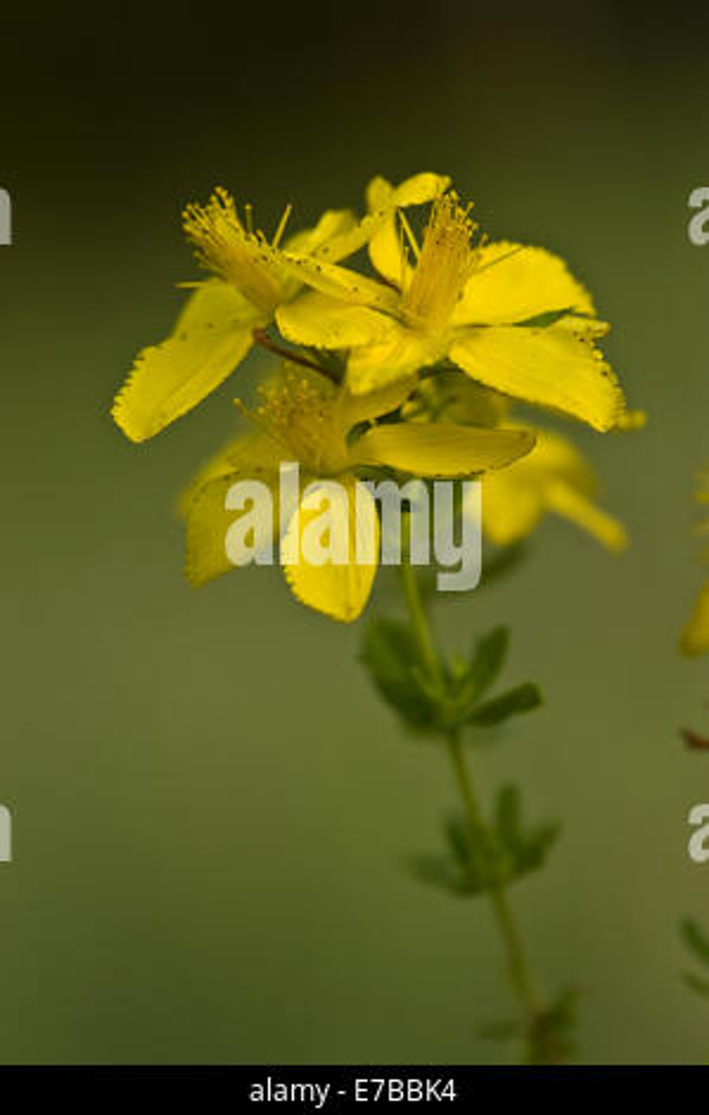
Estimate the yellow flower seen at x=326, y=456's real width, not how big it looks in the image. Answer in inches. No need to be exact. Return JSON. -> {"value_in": 1}
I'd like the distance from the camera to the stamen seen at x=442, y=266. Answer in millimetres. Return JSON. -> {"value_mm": 225}
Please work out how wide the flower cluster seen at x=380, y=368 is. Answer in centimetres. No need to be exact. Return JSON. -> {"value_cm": 5}
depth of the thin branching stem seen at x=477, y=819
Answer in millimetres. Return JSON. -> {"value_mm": 243}
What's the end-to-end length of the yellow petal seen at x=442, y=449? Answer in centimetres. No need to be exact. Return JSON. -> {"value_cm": 2}
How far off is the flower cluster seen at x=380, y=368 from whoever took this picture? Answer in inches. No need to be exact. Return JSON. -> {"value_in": 8}
